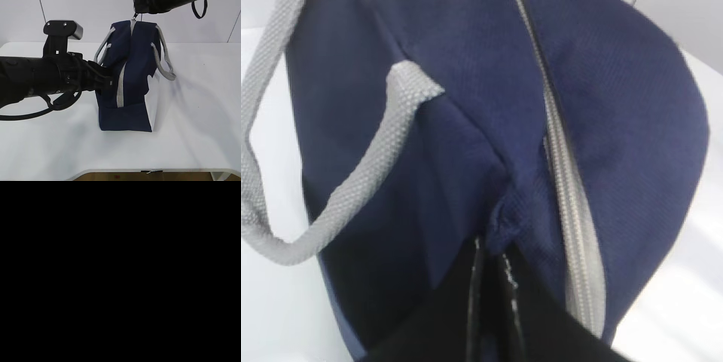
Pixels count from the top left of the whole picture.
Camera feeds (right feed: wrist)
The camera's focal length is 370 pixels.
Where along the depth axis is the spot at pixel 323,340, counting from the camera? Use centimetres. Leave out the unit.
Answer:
24.6
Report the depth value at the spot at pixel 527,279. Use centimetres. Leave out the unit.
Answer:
9.1
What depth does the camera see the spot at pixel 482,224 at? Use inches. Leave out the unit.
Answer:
4.3
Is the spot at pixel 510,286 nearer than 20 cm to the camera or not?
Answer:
yes
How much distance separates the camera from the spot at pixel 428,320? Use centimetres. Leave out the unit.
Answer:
7.4
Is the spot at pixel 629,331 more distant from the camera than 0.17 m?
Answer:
yes
